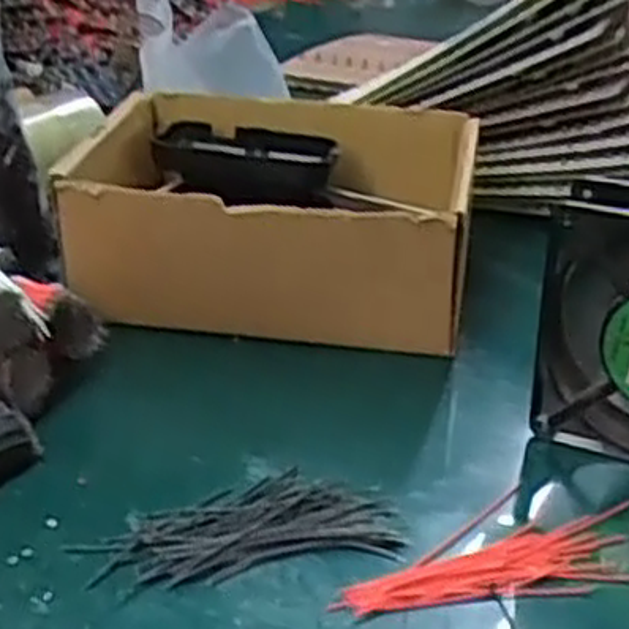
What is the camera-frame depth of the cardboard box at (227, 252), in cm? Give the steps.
Edge pixels: (52, 201), (467, 236)
Real size across the line of sight ≈ 24.9 cm
Size in the image = √((467 − 52)² + (236 − 201)²) = 416 px
Focal length ≈ 1100 px
Depth = focal length × real size ÷ size in the image = 1100 × 24.9 ÷ 416 = 65.8 cm
